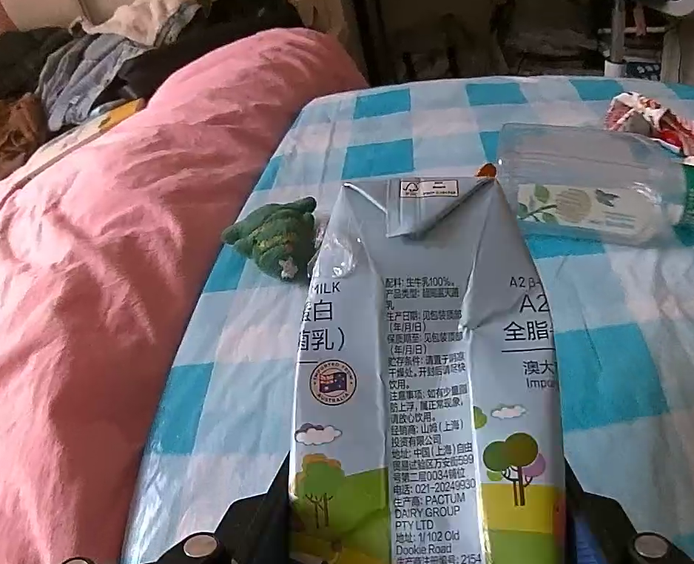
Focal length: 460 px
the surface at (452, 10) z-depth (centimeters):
134
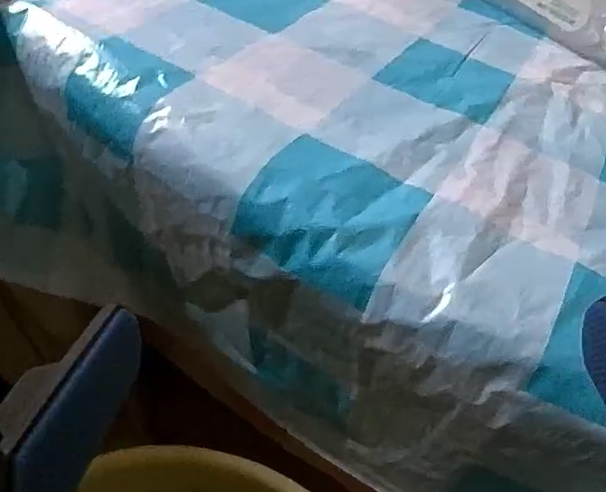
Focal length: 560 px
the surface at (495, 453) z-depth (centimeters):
18
